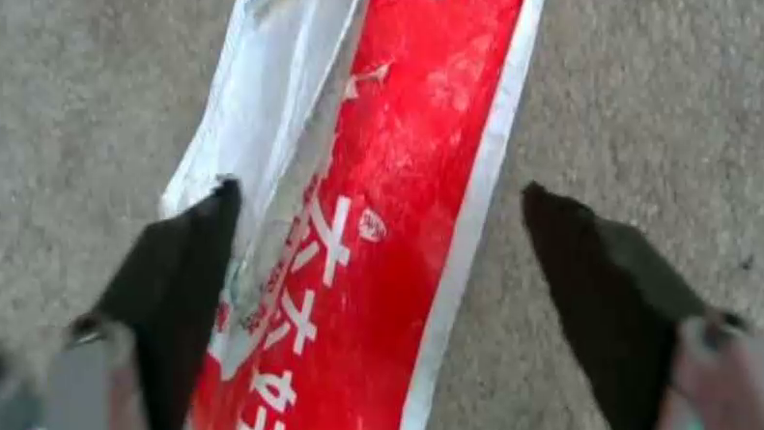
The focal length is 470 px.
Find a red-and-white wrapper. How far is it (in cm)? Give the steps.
Pixel: (387, 191)
Endpoints: (189, 144), (483, 227)
Size in pixels = sqrt((483 - 189)^2 + (227 - 144)^2) = 305 px
Actual size: about 9.8 cm
Distance from the camera = focal length * actual size / size in pixels = 470 * 9.8 / 305 = 15.1 cm
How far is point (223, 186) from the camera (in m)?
0.119
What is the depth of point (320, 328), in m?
0.145
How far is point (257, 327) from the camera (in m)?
0.140
